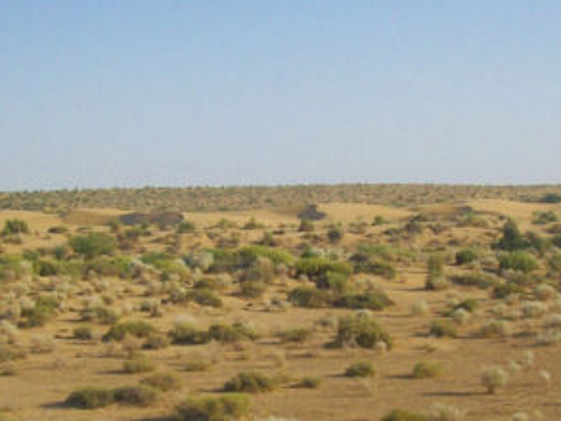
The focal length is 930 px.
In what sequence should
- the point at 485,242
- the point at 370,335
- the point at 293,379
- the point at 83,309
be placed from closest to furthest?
the point at 293,379 < the point at 370,335 < the point at 83,309 < the point at 485,242

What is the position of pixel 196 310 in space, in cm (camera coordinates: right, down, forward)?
(-313, 376, 3457)

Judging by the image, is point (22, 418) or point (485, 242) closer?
point (22, 418)

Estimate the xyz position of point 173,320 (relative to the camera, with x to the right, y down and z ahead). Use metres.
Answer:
(-3.70, 3.82, 32.13)

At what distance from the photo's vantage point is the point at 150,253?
54290 millimetres

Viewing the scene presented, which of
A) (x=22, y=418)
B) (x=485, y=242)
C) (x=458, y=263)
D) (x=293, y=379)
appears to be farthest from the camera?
(x=485, y=242)

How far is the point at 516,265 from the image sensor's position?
45900 mm

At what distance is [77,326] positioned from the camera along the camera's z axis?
31.5m

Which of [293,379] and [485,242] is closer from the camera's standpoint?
[293,379]

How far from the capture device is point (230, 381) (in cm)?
2207

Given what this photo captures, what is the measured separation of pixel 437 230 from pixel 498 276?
2422 cm

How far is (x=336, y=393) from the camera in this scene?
21320 mm

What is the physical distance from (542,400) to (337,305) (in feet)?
57.4

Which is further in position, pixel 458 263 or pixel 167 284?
pixel 458 263

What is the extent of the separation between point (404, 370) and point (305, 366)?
2739 millimetres

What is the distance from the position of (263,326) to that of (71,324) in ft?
21.9

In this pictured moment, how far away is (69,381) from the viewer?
2336 centimetres

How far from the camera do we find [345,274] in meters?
41.3

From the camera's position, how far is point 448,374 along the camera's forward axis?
23.3 meters

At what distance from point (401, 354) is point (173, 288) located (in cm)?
1507

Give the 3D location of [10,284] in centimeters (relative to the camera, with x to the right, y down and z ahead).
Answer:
(-1142, 315, 3956)

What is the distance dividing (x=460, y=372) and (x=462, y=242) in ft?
131

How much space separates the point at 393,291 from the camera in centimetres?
4000
